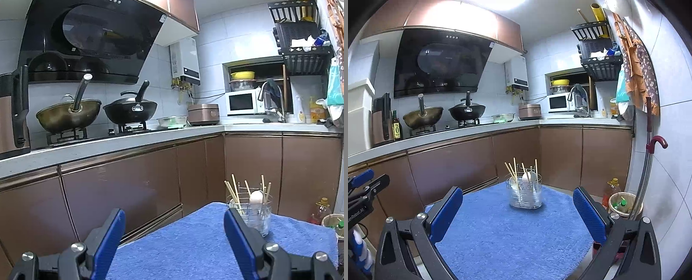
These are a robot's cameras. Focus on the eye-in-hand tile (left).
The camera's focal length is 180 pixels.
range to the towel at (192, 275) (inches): 14.3
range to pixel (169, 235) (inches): 22.3
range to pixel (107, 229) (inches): 3.6
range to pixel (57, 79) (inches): 36.2
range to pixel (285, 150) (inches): 42.5
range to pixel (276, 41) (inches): 44.0
